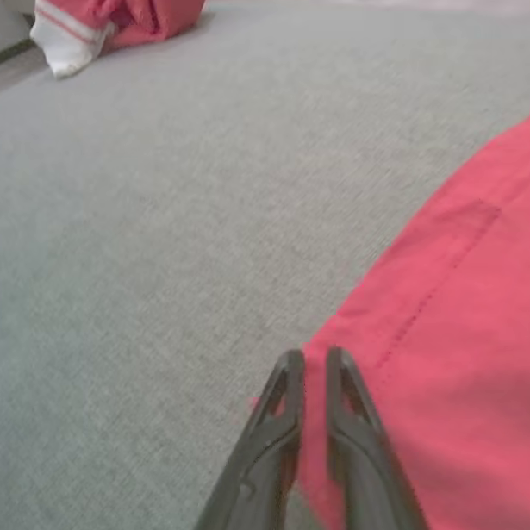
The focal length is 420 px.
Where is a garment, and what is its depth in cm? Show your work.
Pixel: (96, 16)
Edge pixels: (32, 30), (183, 30)
Span in pixels = 183 - 32 = 151 px
Real span ≈ 13.2 cm
Distance = focal length · real span / span in pixels = 420 · 13.2 / 151 = 36.7 cm
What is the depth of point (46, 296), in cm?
19.2
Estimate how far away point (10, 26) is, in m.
1.64
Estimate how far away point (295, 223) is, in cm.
17.8
